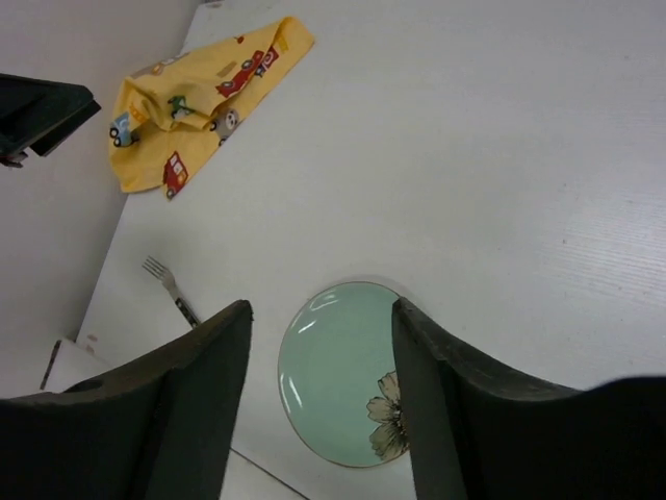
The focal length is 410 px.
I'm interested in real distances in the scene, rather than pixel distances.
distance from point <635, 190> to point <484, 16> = 10.9in
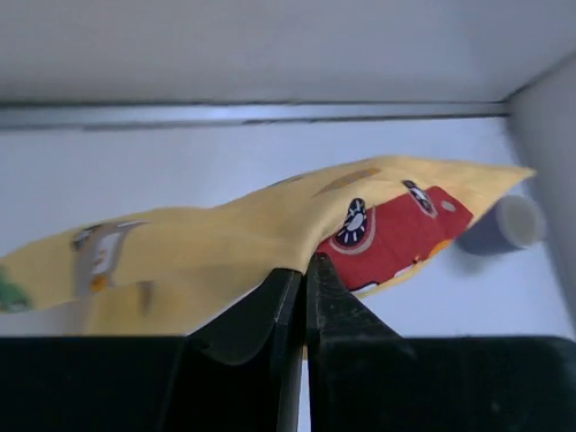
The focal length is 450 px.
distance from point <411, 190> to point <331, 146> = 17.8in
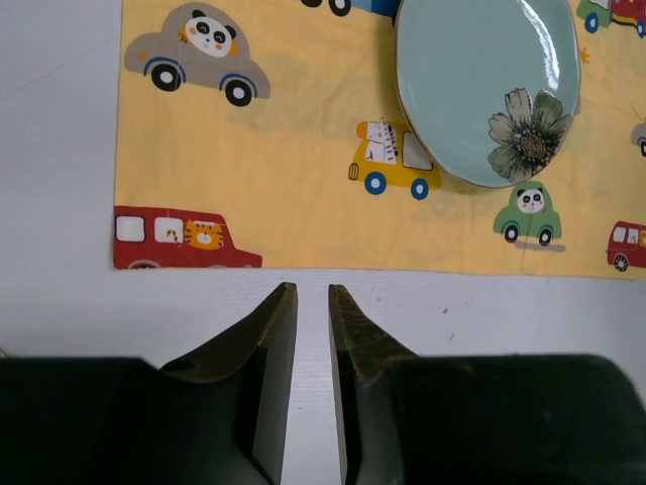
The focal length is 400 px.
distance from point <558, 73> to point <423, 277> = 8.9in
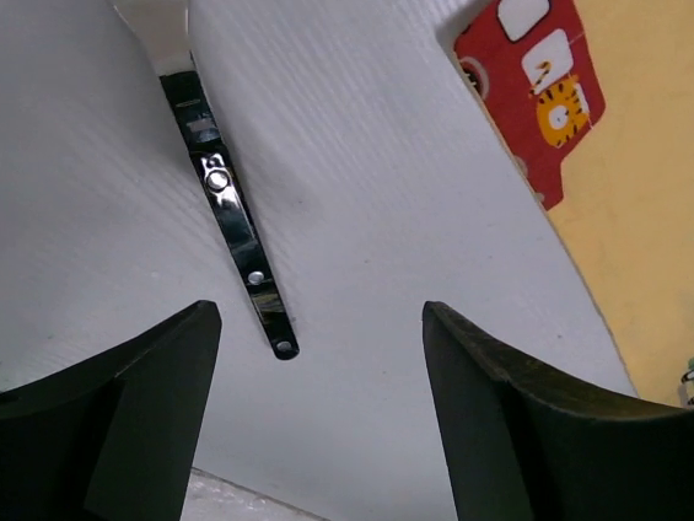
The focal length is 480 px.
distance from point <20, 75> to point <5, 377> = 5.4in
